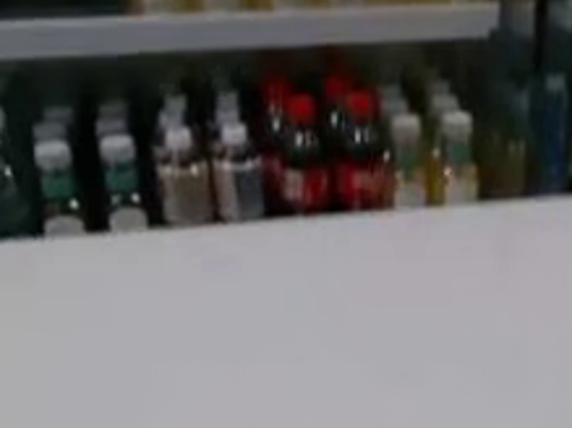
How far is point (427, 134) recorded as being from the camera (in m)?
1.205

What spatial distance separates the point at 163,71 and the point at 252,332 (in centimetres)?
102.9

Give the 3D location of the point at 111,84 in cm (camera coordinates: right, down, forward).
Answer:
(-23.6, -17.7, 130.5)

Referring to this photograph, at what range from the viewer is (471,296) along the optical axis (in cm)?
33.0

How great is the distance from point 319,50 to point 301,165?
22.5 cm

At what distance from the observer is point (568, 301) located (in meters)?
0.322

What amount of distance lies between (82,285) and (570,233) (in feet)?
0.674

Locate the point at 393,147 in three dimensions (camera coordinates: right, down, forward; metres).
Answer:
(0.146, -0.088, 1.157)

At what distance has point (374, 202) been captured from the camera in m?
1.174

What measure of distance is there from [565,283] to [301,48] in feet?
3.243

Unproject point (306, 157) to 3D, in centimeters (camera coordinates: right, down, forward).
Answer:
(3.2, -7.0, 113.4)

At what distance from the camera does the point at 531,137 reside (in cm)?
107.5

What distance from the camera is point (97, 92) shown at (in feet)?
4.253

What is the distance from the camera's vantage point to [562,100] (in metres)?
1.046

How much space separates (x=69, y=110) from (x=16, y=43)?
0.193 m

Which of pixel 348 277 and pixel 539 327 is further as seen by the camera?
pixel 348 277

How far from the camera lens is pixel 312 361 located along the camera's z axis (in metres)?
0.299

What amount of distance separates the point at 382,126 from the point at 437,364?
2.996ft

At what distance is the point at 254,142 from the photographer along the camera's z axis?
116.7 cm
